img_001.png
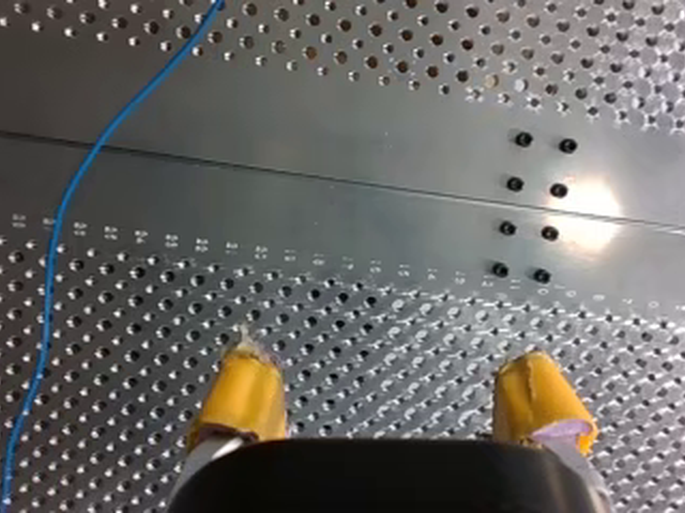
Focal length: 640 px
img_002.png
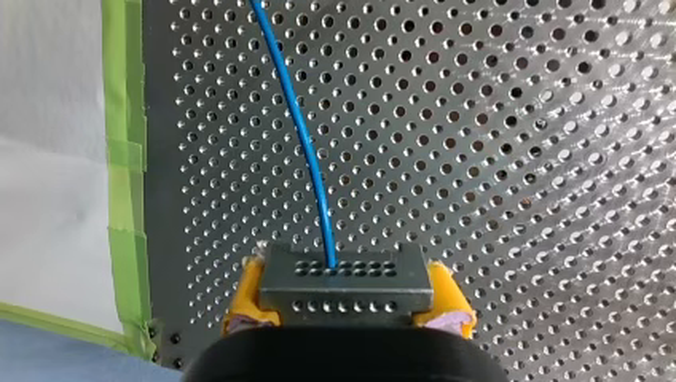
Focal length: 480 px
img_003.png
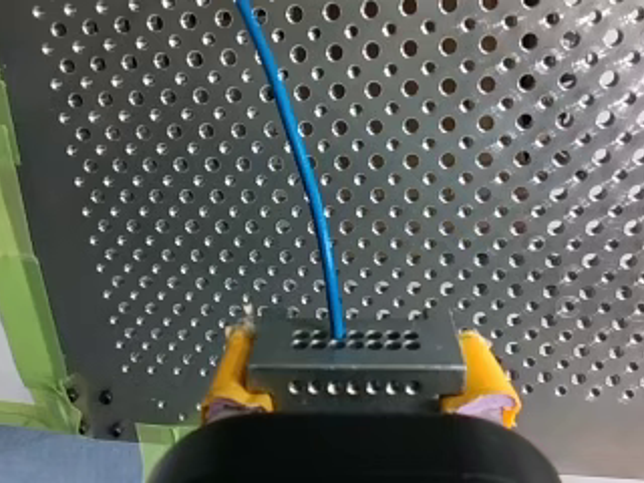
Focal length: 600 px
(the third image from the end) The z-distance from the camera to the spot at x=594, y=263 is 0.443 m.
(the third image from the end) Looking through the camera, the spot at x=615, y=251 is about 0.441 m away.
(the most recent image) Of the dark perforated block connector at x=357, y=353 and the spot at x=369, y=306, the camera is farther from the spot at x=369, y=306.
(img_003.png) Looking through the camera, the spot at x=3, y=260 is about 0.432 m away.
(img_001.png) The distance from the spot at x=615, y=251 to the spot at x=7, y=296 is 0.419 m.
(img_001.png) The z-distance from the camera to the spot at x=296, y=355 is 0.458 m.
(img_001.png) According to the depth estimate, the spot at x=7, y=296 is 0.453 m from the camera.
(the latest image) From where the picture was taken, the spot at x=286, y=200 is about 0.367 m away.
